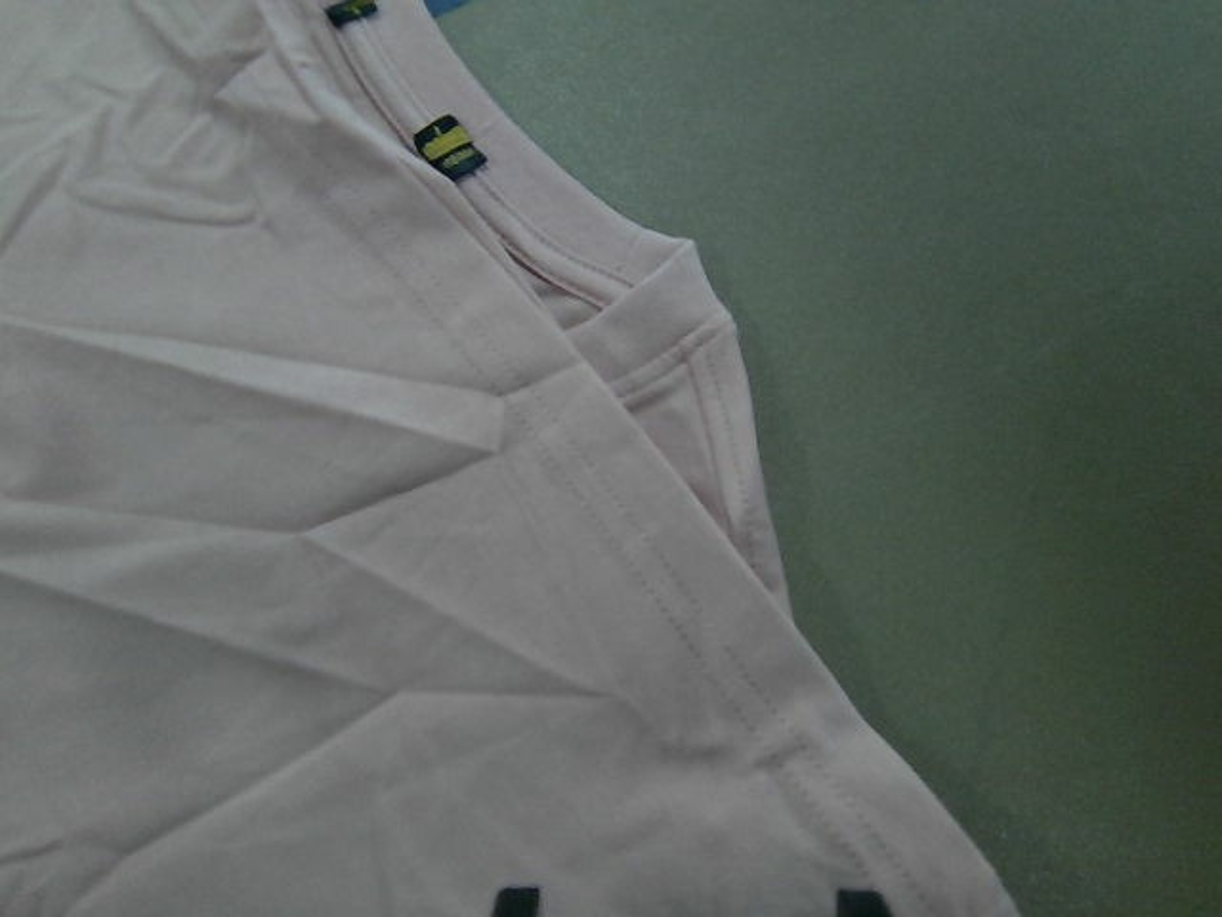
If the gripper drifted off the small dark sleeve tag at pixel [449, 151] and ended up over the hem, which way did it drift, left or right?
Right.

Tap the hem on its left side, camera view. Does the hem end up farther or closer, relative to the small dark sleeve tag at pixel [449, 151]?
Farther.

If a printer prints this photo starting from its top edge, which of the small dark sleeve tag at pixel [449, 151] or the hem gets printed first?
The small dark sleeve tag.

